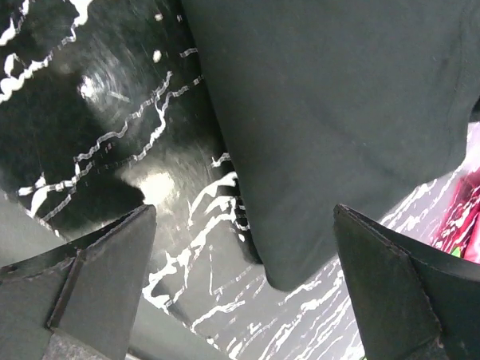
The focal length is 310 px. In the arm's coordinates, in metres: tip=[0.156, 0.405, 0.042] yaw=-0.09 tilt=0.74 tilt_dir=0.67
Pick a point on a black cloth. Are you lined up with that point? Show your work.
Black cloth: pixel (348, 82)
Where the gripper would land, going straight down: (210, 188)
Offset right in the picture ≈ 0.106 m
Offset up in the picture ≈ 0.051 m
Picture right, in the arm's axes = (cos(yaw), sin(yaw)) = (cos(-0.09), sin(-0.09)) = (0.996, -0.090)
Picture up, in the arm's axes = (-sin(yaw), cos(yaw)) = (0.090, 0.996)
Move = offset right * picture right + offset up * picture up = 0.106 * (0.996, -0.090) + 0.051 * (0.090, 0.996) = (0.110, 0.041) m
Target = tip + move = (0.156, 0.405) + (0.110, 0.041) = (0.266, 0.446) m
Distance to move = sqrt(0.110^2 + 0.041^2) = 0.117 m
Lined up (within 0.02 m)? 0.117 >= 0.02, so no
